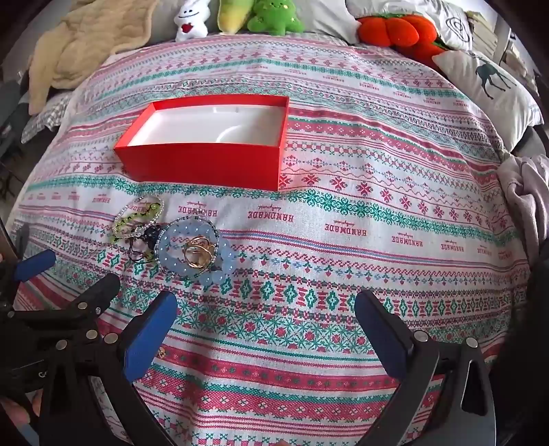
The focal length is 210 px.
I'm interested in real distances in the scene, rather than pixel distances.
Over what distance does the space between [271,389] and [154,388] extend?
0.097m

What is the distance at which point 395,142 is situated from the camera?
238 millimetres

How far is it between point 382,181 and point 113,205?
12.30 inches

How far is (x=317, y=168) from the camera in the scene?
22.1 cm

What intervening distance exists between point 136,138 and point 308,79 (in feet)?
0.994

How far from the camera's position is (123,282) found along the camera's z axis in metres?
0.161

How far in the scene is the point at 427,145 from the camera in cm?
24.2

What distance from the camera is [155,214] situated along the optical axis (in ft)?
0.640

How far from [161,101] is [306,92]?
220 mm

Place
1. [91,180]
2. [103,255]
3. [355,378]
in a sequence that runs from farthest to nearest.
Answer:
[91,180], [103,255], [355,378]

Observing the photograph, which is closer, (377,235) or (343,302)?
(343,302)

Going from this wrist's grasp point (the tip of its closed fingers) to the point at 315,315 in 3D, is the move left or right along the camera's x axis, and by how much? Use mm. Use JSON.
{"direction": "right", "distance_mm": 36}

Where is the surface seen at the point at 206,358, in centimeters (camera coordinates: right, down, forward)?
(-4.6, 9.4, 13.0)

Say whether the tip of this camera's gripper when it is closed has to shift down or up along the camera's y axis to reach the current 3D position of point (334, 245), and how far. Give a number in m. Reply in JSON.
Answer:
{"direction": "up", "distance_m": 0.024}

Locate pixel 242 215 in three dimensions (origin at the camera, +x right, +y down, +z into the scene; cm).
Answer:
(-2.4, -1.5, 19.4)

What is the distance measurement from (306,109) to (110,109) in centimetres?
39.0

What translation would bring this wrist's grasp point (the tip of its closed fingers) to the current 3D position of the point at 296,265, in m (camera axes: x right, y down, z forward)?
(0.023, -0.008, 0.049)

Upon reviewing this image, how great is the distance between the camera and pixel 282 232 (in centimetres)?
18.4

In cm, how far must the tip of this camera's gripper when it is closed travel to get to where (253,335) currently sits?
4.1

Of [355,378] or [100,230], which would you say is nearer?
[355,378]

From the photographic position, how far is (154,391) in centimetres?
11.6

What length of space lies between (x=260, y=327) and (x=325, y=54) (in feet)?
1.612

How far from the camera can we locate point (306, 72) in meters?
0.310

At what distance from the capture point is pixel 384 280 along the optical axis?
0.170 meters

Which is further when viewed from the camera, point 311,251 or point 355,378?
point 311,251

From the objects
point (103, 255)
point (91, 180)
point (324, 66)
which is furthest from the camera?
point (324, 66)

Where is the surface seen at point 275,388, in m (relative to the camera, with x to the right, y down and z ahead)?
(0.005, 0.116, 0.124)
